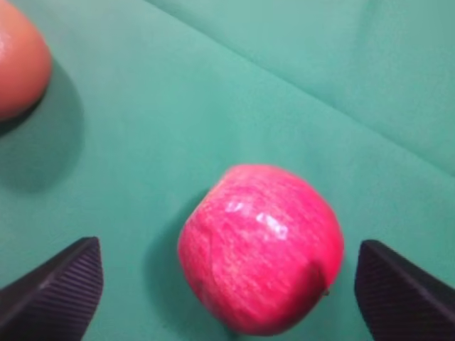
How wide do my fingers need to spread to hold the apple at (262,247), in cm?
6.6 cm
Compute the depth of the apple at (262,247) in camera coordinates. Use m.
0.143 m
